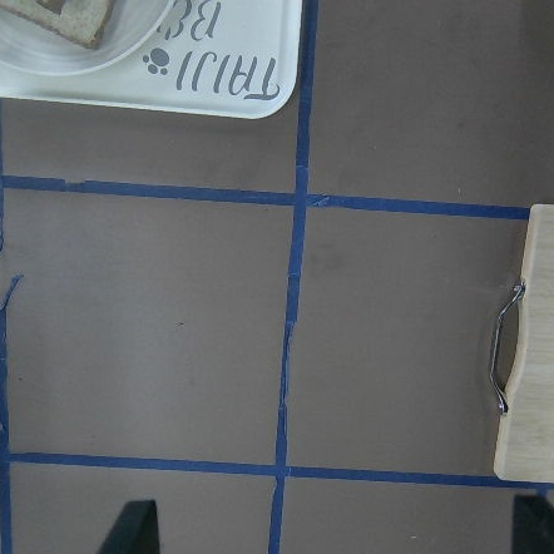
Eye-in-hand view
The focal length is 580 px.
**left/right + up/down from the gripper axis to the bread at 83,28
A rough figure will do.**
To center the bread at 83,28 on the tool axis, the gripper moves 16 centimeters to the left and 23 centimeters up.

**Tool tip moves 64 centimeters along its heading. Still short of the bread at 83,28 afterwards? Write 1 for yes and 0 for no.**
0

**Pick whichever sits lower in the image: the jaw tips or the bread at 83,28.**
The jaw tips are lower in the image.

